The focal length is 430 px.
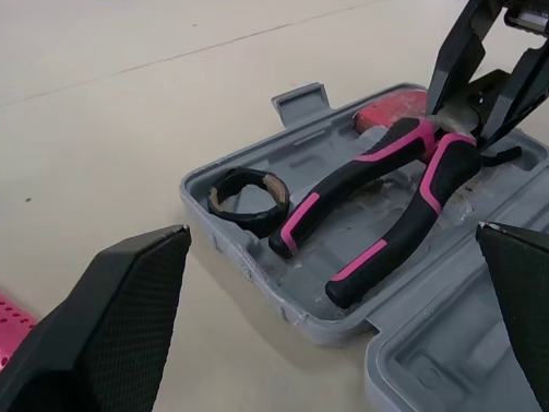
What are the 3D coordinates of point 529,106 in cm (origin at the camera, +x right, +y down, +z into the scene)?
(12.3, -4.8, 19.8)

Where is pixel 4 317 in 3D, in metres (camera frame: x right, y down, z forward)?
(-0.105, 0.043, 0.173)

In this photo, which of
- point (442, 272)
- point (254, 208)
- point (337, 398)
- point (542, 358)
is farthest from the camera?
point (254, 208)

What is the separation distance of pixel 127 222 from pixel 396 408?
0.152m

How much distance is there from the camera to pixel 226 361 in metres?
0.165

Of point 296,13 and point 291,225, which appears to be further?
point 296,13

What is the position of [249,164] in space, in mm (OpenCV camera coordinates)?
(-14, -23, 242)

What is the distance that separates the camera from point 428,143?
0.728 feet

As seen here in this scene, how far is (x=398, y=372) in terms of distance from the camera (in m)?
0.148

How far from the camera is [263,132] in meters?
0.285

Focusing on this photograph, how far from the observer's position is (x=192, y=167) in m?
0.255

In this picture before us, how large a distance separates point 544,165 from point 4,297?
284mm

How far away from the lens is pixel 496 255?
0.302 ft

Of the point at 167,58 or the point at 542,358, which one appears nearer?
the point at 542,358

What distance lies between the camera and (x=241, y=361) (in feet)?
0.542

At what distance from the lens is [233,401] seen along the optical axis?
6.06 inches

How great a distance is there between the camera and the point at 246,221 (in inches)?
8.20

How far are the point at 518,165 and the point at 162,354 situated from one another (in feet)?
0.791

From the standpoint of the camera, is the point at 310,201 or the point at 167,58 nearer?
the point at 310,201

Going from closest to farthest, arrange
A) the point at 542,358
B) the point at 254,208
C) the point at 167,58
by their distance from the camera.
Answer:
the point at 542,358 < the point at 254,208 < the point at 167,58

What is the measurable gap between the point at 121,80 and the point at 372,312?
272 mm

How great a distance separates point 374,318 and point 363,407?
0.108 feet

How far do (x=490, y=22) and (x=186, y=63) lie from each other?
0.240 meters
